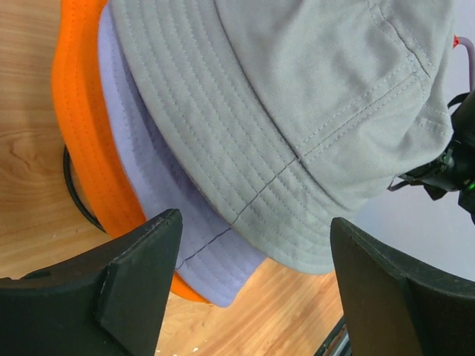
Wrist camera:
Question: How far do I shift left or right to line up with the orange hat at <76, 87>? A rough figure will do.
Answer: 102 mm to the left

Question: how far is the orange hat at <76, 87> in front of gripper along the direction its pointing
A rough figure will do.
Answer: About 71 mm

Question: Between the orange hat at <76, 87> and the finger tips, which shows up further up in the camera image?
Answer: The orange hat at <76, 87>

